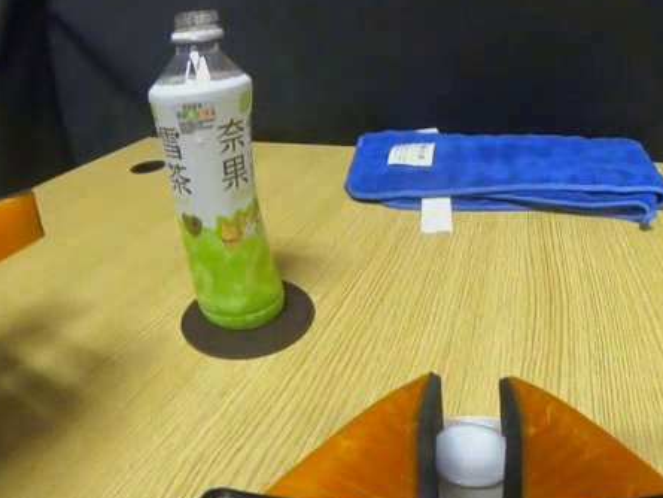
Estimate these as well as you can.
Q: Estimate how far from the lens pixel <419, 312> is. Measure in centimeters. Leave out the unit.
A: 31.9
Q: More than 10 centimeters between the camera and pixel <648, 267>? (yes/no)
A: Yes.
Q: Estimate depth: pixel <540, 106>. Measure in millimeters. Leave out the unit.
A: 537
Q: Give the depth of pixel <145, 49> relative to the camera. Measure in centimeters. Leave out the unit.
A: 72.6
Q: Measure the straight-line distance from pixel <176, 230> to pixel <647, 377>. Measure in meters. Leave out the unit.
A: 0.427
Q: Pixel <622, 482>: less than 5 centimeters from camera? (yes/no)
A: No.
